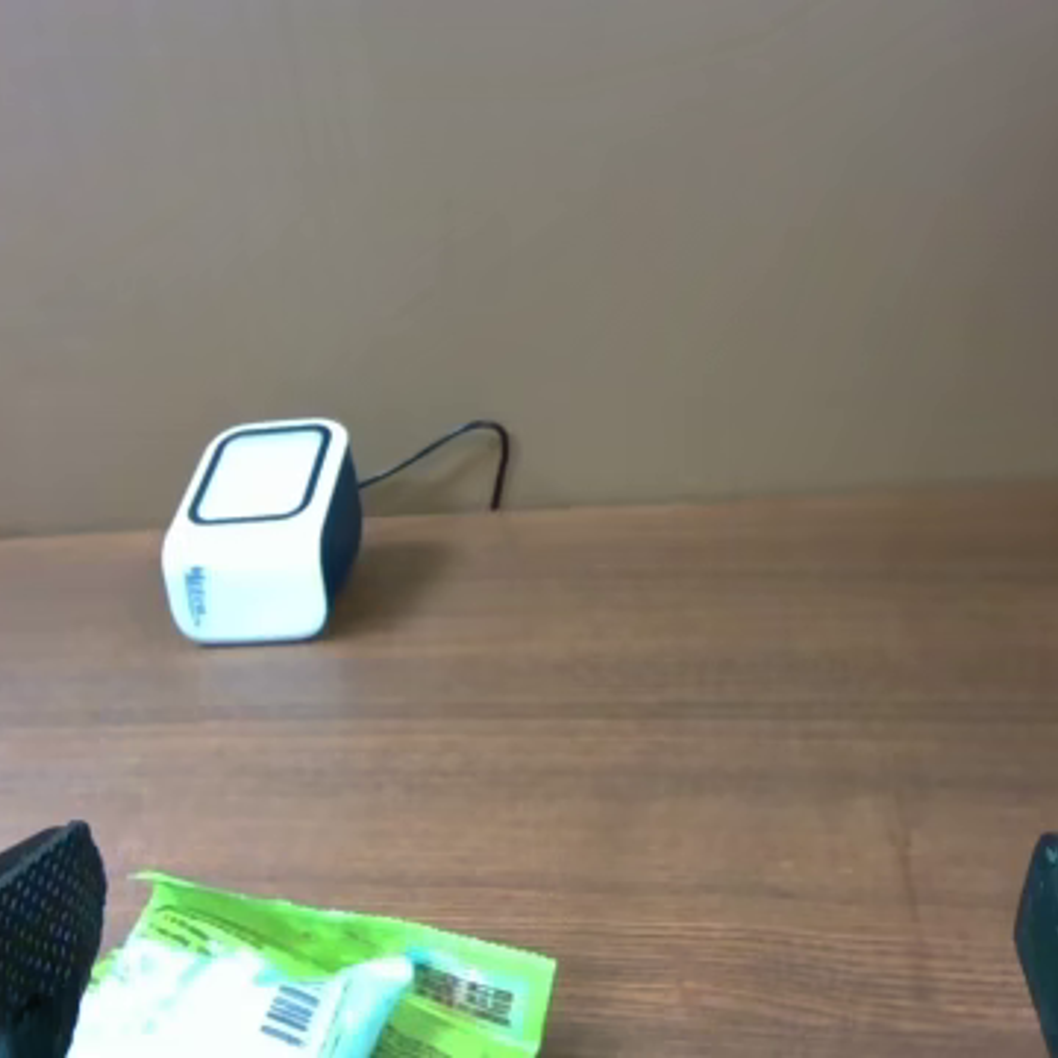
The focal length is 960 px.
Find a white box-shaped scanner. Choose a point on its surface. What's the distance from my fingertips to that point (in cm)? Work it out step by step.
Where the fingertips would meet: at (559, 876), depth ≈ 9.5 cm
White box-shaped scanner: at (265, 524), depth ≈ 50.4 cm
Forward = object depth - fingertip depth = 50.4 - 9.5 = 40.9 cm
Right of the fingertips ≈ -15.6 cm
Down from the fingertips ≈ -3.5 cm
Distance = sqrt(forward^2 + right^2 + down^2) = sqrt(40.9^2 + (-15.6)^2 + (-3.5)^2) = 43.9 cm
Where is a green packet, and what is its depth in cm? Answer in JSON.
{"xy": [468, 1015], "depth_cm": 26.5}
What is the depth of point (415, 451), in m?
0.639
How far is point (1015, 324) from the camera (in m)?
0.555
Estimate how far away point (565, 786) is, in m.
0.384
